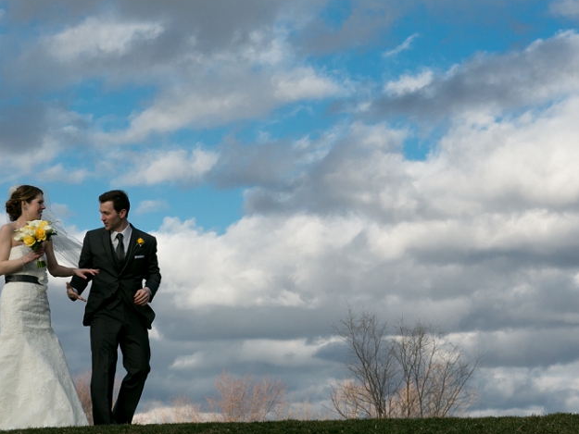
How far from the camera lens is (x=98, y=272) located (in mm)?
11346

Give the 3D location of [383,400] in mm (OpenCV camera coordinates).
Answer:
(2983, 5861, 27302)

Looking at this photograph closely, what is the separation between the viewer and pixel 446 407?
27.8 metres

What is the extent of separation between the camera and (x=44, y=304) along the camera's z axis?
37.5ft

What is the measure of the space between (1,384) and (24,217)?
230 centimetres

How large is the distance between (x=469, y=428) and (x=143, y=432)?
4.24 m

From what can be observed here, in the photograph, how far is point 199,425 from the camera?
1123 cm

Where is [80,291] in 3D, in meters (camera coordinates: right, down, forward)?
(-2.85, 1.02, 11.47)

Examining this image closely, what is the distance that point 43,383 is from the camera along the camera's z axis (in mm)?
10892

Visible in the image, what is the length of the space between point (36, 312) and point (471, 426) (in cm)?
599

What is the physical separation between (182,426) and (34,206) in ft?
11.9

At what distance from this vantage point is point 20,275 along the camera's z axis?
11418 mm

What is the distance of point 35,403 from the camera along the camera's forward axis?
10914mm

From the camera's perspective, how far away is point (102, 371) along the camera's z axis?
1115cm

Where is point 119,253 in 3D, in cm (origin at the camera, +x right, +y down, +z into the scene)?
(-228, 49, 1135)

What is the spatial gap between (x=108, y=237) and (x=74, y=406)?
2.28m

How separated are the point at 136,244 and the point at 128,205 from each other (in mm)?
611

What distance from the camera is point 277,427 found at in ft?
36.0
